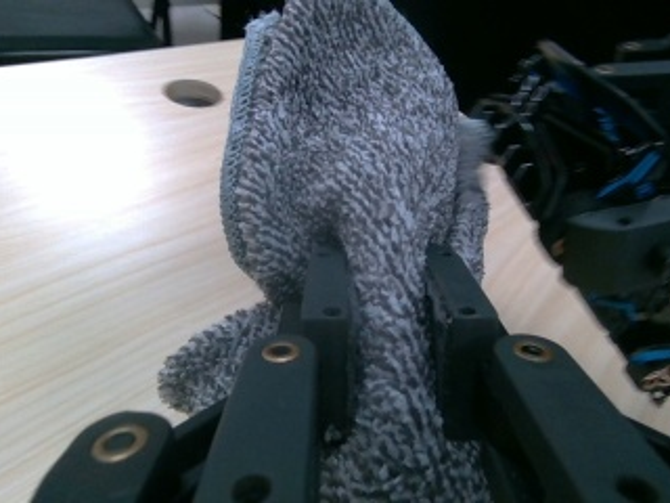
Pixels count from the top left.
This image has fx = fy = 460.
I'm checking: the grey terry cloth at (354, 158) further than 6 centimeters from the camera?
Yes.
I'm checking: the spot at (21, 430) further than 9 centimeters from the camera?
Yes.
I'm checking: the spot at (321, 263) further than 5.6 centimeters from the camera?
Yes.
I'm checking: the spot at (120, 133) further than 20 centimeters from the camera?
Yes.
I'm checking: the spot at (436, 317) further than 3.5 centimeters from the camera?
Yes.
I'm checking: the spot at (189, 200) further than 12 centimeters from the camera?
Yes.
